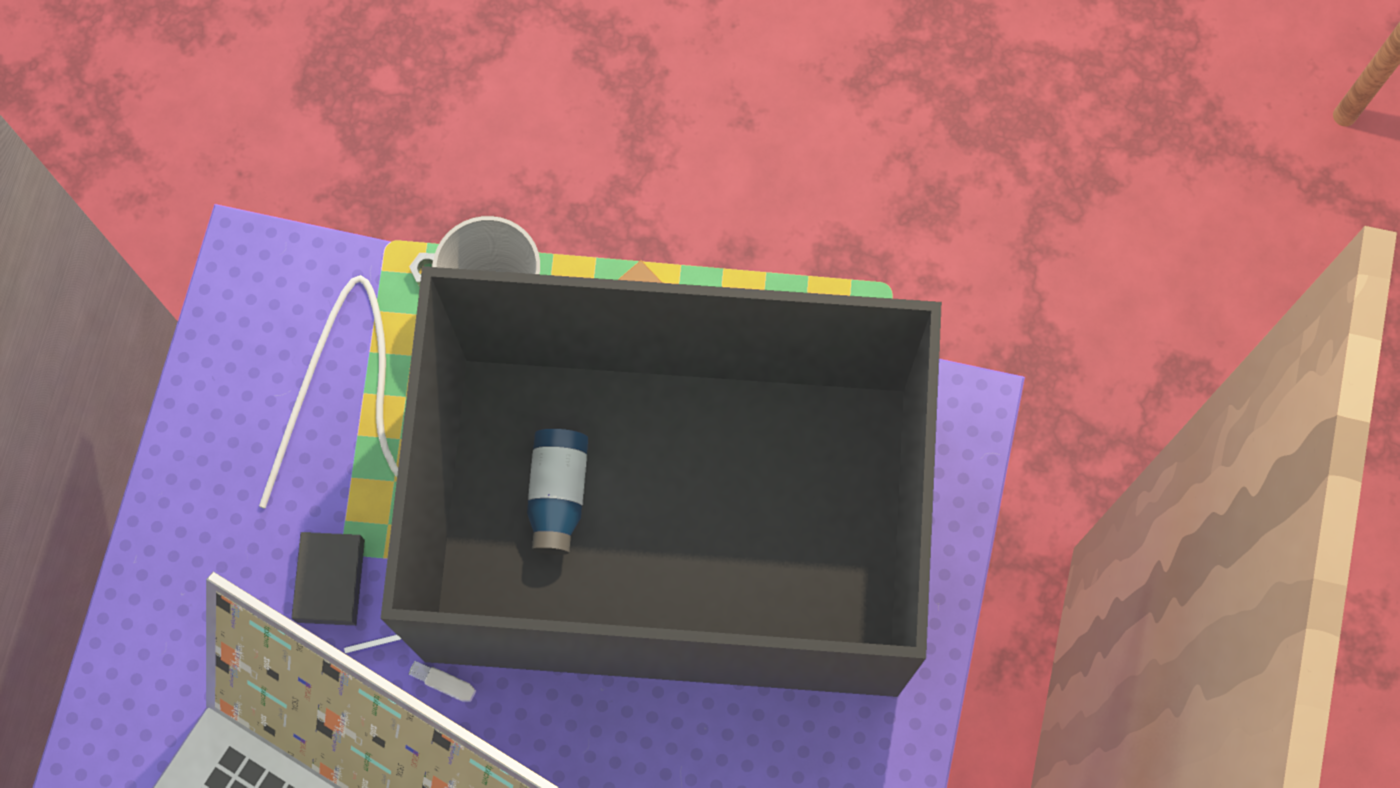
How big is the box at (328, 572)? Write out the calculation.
Real size ≈ 7.2 cm
Opposite edges: (323, 623), (332, 533)
Apparent size = √((332 - 323)² + (623 - 533)²) = 90 px
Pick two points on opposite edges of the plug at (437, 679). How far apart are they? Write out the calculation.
Real size ≈ 5.5 cm
Opposite edges: (411, 667), (473, 696)
Apparent size = √((473 - 411)² + (696 - 667)²) = 68 px
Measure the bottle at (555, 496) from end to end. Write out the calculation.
Real size ≈ 10.1 cm
Opposite edges: (550, 554), (562, 429)
Apparent size = √((562 - 550)² + (554 - 429)²) = 126 px
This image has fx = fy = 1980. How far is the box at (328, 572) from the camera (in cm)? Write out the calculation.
Depth = focal length · real size / apparent size = 1980 · 7.2 / 90 = 158.4 cm
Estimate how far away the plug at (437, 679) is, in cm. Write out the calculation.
Depth = focal length · real size / apparent size = 1980 · 5.5 / 68 = 160.1 cm
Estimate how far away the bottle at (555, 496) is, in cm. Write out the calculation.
Depth = focal length · real size / apparent size = 1980 · 10.1 / 126 = 158.7 cm
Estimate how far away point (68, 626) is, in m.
2.037
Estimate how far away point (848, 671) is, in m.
1.458
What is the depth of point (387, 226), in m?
2.350
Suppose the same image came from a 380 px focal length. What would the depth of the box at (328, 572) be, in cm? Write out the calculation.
Depth = focal length · real size / apparent size = 380 · 7.2 / 90 = 30.4 cm
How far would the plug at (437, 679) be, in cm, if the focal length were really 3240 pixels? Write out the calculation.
Depth = focal length · real size / apparent size = 3240 · 5.5 / 68 = 262.1 cm
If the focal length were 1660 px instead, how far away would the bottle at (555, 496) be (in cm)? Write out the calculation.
Depth = focal length · real size / apparent size = 1660 · 10.1 / 126 = 133.1 cm
